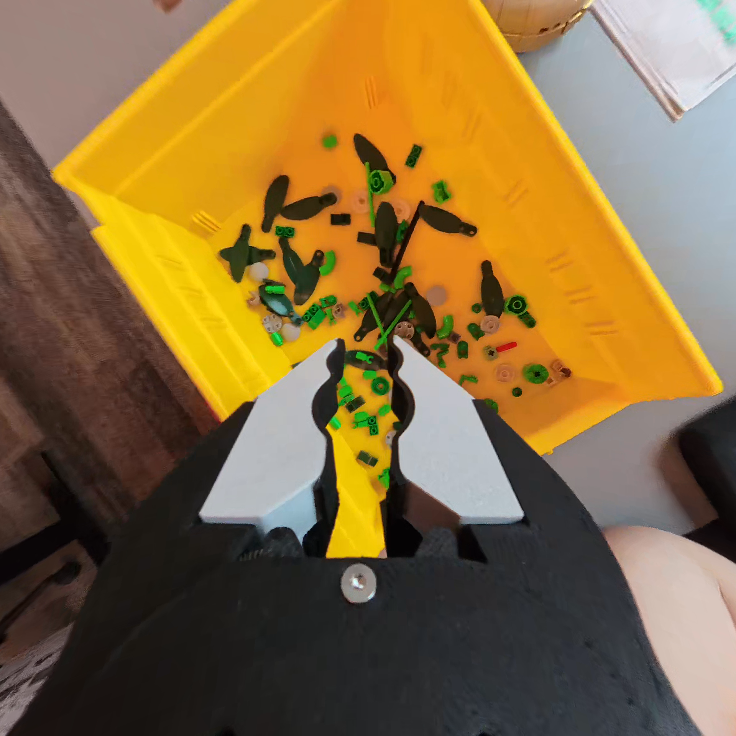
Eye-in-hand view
- How far is the yellow bin at (207, 119) from the tangled leaves at (402, 306)?
A. 4.6 centimetres
B. 16.7 centimetres
C. 2.4 centimetres
D. 8.8 centimetres
- B
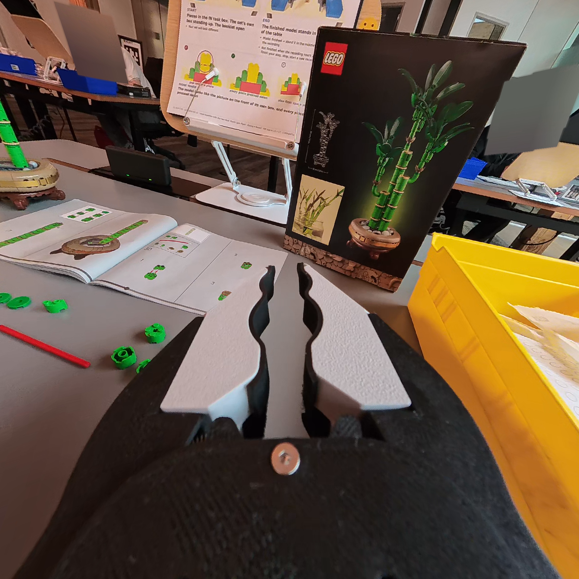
- How far is the yellow bin at (469, 344) from the upright set box at (407, 156)?
A. 36.6 centimetres
B. 20.7 centimetres
- B
